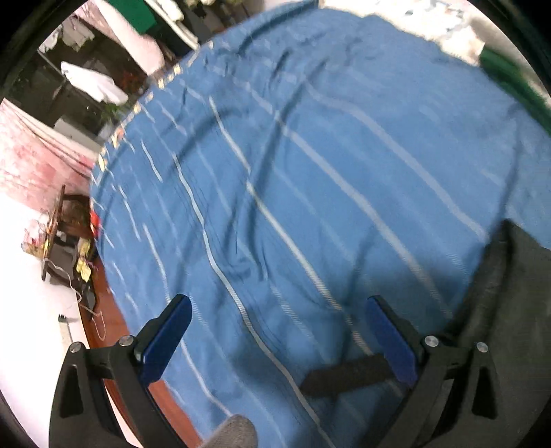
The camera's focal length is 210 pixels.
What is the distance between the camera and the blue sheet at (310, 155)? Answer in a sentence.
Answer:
I'd estimate 19.6cm.
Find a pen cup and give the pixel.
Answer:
The camera can't see the pen cup from here.
